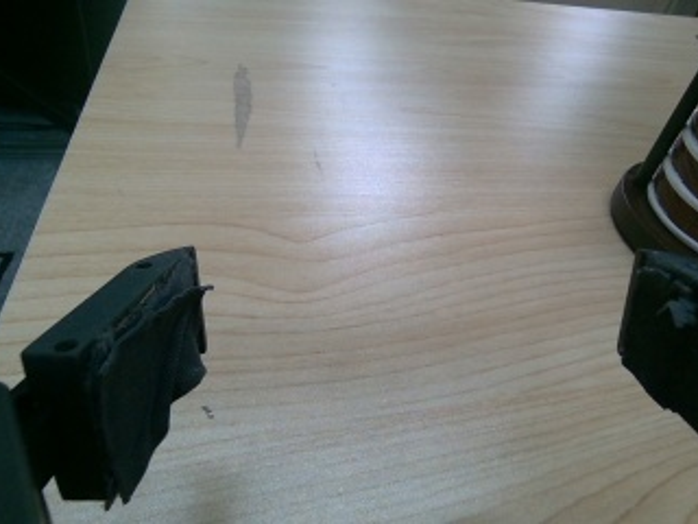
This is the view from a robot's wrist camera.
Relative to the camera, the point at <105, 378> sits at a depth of six centimetres.
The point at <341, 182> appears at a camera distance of twenty-one centimetres.
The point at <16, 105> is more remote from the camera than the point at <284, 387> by one hundred eighteen centimetres.
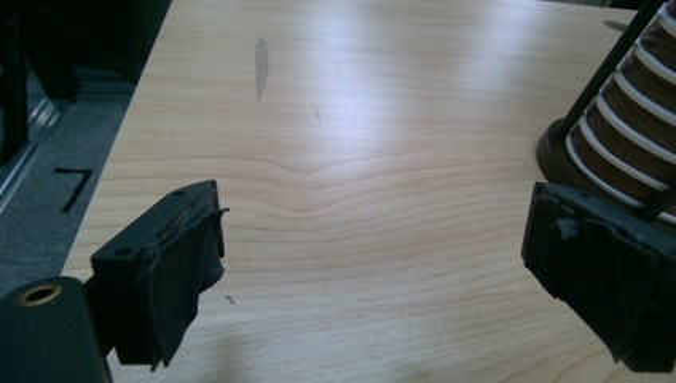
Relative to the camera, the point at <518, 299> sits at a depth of fourteen centimetres.
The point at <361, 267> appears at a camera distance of fourteen centimetres.
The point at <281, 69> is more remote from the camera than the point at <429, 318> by twelve centimetres.
